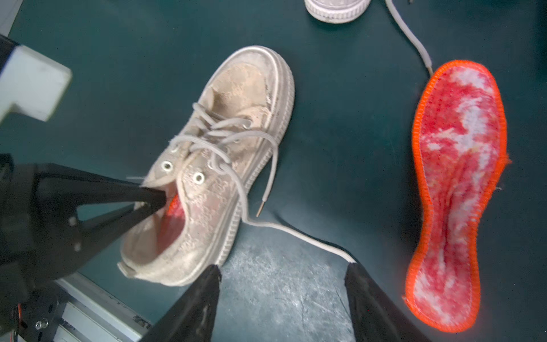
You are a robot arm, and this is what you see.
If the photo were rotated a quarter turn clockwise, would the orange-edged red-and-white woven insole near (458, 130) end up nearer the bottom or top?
bottom
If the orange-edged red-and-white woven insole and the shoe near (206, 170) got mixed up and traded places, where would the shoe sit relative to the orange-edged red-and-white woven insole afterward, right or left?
right
